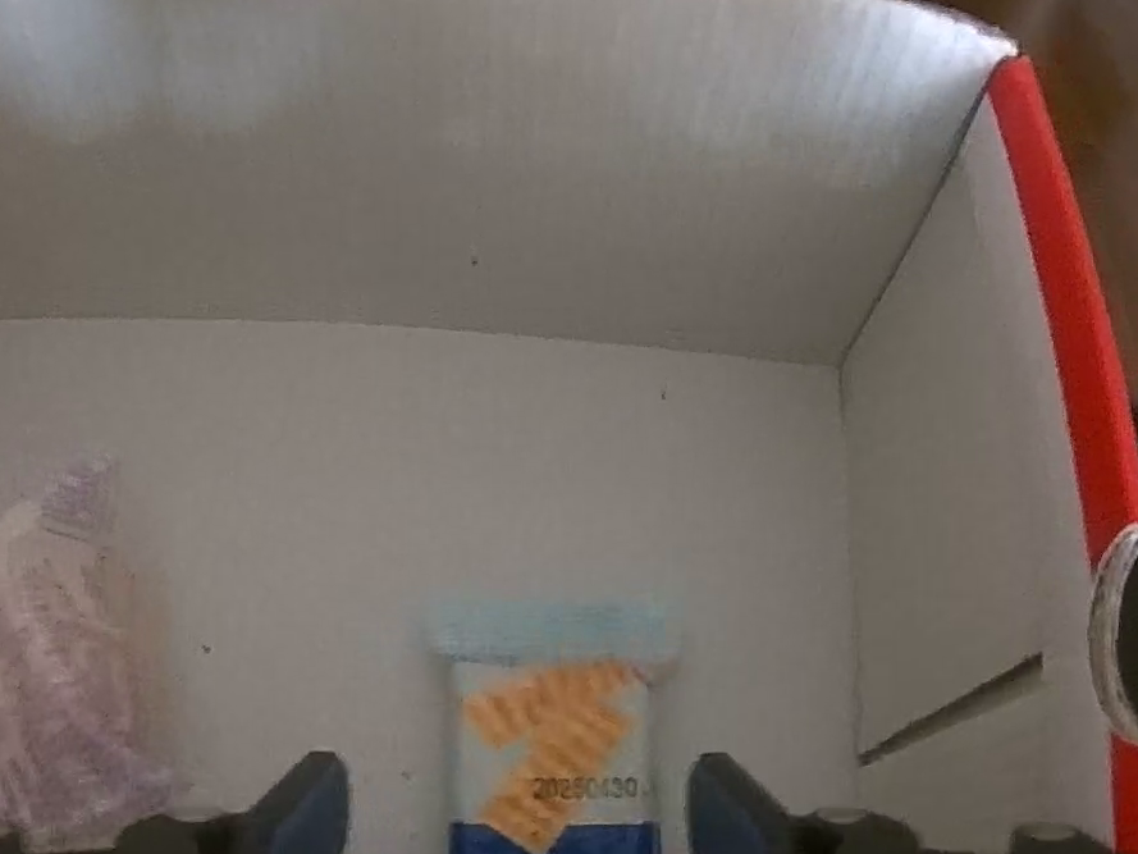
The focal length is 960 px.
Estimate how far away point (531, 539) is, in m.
0.21
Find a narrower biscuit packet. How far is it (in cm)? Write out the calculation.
Position in the image: (553, 789)
Edges: (452, 820), (658, 820)
Span in pixels = 658 - 452 = 206 px
True span ≈ 3.8 cm
Distance = focal length × true span / span in pixels = 960 × 3.8 / 206 = 17.7 cm
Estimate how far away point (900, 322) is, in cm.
18.7
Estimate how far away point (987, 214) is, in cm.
14.2
